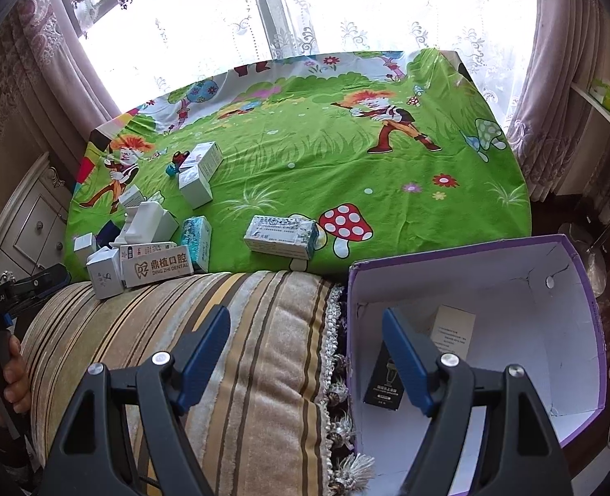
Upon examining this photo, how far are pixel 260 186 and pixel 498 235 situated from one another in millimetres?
316

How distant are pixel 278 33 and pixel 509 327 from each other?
88.2 centimetres

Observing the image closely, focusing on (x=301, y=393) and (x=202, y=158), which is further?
(x=202, y=158)

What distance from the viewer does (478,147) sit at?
29.4 cm

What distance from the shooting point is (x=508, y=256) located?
229mm

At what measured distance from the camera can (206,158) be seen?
0.36m

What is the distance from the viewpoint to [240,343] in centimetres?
15.7

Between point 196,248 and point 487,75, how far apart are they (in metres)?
1.04

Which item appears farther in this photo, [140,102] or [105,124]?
[140,102]

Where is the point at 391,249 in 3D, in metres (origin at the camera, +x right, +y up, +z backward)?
(0.089, -0.002, -0.248)

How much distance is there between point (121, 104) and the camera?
0.61 meters

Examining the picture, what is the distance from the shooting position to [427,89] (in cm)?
39.0

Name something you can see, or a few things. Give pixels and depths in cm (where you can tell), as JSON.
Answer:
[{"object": "purple box", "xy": [581, 314]}, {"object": "green bedsheet", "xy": [344, 167], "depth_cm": 33.0}, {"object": "black carton", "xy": [385, 385], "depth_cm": 23.5}]

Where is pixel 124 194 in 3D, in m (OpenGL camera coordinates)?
(-0.315, 0.090, -0.349)

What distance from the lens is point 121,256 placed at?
233mm

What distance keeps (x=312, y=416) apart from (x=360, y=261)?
14.9cm

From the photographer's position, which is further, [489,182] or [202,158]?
[202,158]

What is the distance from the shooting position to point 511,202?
0.24m
